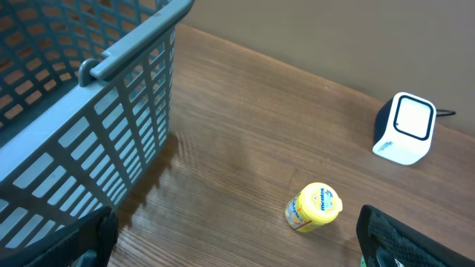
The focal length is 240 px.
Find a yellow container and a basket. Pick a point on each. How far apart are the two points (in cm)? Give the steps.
Yellow container: pixel (314, 208), depth ≈ 32.9 cm
Basket: pixel (84, 130), depth ≈ 19.3 cm
Gap in the image plane ≈ 25.1 cm
Depth gap = 32.9 − 19.3 = 13.6 cm
Total distance = √(gap in the image plane² + depth gap²) = √(25.1² + 13.6²) = 28.5 cm
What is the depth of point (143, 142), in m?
0.32
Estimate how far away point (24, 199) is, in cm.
16.7
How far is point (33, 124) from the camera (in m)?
0.14
